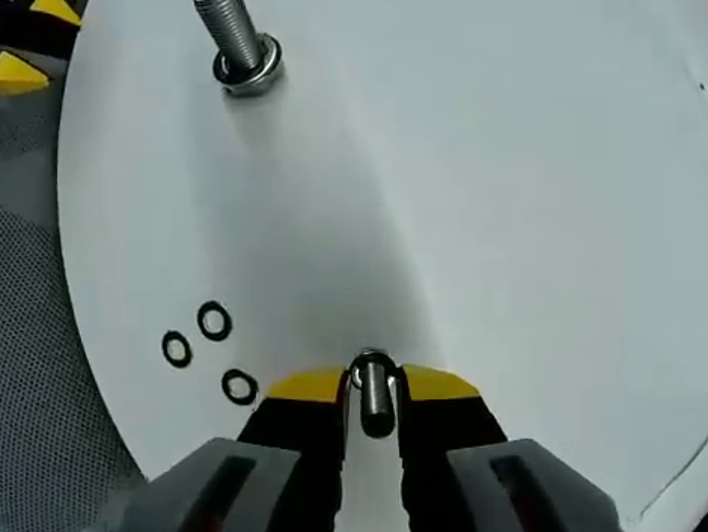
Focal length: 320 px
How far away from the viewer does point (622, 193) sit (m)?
About 0.137 metres
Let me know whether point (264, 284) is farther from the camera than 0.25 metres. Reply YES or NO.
NO
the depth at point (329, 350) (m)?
About 0.140 metres
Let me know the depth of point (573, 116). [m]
About 0.139 metres
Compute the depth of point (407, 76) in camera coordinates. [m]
About 0.142 metres
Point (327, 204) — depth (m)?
About 0.141 metres
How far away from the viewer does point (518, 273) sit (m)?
About 0.138 metres
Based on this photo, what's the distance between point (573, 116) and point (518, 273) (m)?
About 0.103 metres
